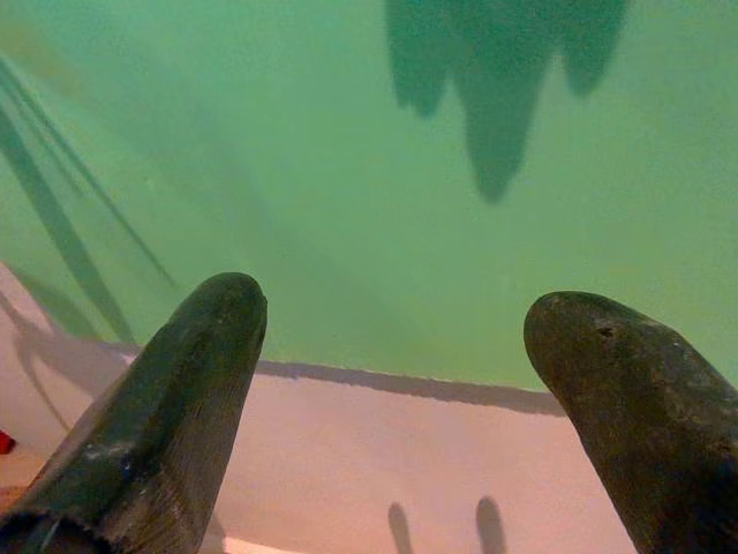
Between pixel (710, 32) and pixel (597, 240), the one that lies farther from the camera is pixel (597, 240).
In camera coordinates, pixel (447, 503) has a depth of 351 mm.
Looking at pixel (655, 523) and pixel (596, 254), the one further back is pixel (596, 254).
Measured from the camera, pixel (261, 166) is 164 mm away.
From where the picture was taken, pixel (193, 126) is about 159 mm away.
Going straight from pixel (447, 503) to pixel (710, 32) covers 336 mm.
